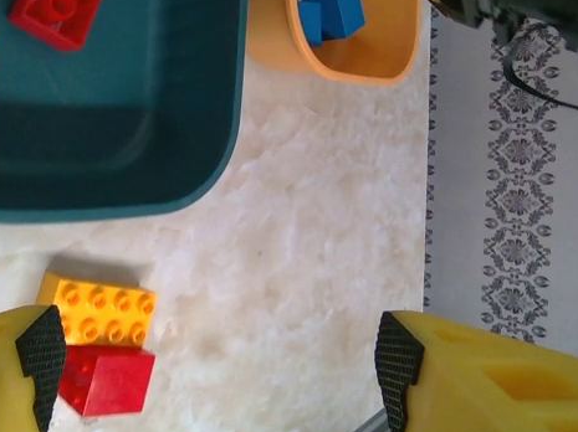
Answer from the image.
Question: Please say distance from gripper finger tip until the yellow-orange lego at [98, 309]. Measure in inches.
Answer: 7.2 inches

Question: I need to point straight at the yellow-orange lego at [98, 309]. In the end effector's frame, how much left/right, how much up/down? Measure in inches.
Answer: left: 2.5 inches, down: 4.5 inches

